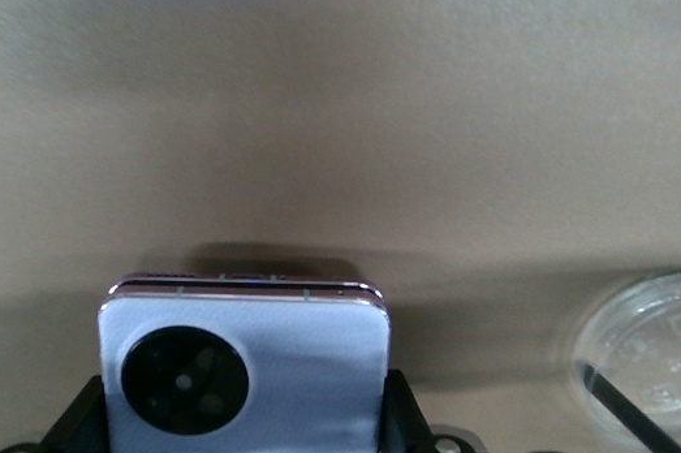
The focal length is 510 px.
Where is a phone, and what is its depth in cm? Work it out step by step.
Location: (244, 380)
Edge pixels: (106, 393), (382, 393)
Size in the image = 382 - 106 = 276 px
True size ~ 7.2 cm
Distance = focal length * true size / size in the image = 510 * 7.2 / 276 = 13.3 cm
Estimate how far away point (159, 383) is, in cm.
12.8
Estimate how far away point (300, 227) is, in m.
0.137
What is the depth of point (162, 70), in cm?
12.5
